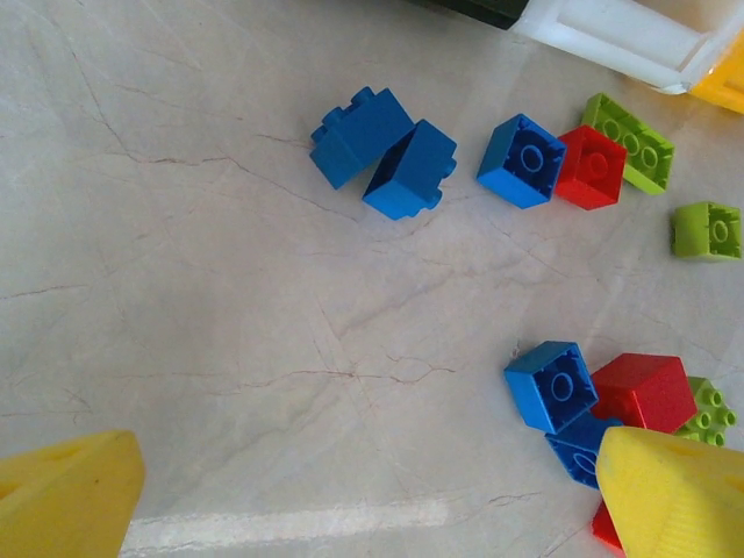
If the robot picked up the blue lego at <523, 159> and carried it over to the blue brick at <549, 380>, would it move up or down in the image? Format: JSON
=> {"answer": "down"}
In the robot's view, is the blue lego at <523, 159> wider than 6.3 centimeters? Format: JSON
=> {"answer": false}
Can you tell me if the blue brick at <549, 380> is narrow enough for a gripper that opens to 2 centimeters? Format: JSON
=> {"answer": false}
